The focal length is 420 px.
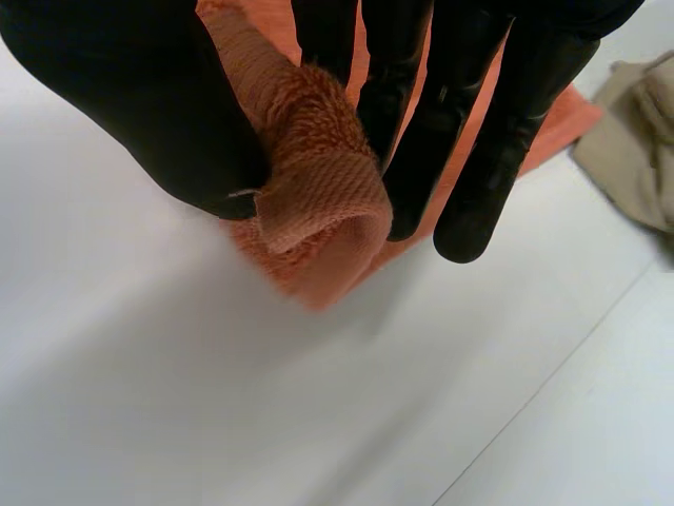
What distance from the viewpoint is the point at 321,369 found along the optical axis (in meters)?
0.198

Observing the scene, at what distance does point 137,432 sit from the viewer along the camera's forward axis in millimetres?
179

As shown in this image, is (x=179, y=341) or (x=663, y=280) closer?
(x=179, y=341)

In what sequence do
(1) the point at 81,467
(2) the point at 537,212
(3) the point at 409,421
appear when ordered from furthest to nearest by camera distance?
(2) the point at 537,212 > (3) the point at 409,421 > (1) the point at 81,467

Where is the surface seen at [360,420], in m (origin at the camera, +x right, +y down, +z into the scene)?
(0.013, 0.084, 0.203)

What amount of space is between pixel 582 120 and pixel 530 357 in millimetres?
176

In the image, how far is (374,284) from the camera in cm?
21.4

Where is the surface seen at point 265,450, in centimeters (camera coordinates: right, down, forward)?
(-3.1, 9.3, 19.1)

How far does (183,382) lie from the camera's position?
7.18 inches

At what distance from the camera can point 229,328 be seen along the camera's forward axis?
0.619ft

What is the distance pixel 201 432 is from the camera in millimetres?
185

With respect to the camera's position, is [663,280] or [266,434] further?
[663,280]

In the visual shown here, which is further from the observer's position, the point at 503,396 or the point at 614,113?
the point at 614,113

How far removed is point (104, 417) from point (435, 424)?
0.157m

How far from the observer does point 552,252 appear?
26.1cm

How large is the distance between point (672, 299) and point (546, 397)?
128 mm

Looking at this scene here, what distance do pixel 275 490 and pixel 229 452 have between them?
0.028 m

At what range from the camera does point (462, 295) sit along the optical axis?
23.0cm

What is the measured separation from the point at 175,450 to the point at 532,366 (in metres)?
0.193

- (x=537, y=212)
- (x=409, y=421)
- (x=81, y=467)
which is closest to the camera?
(x=81, y=467)

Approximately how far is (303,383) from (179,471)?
2.58 inches

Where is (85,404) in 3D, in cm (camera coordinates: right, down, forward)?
(-10.6, 6.6, 17.5)

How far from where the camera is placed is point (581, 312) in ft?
0.839
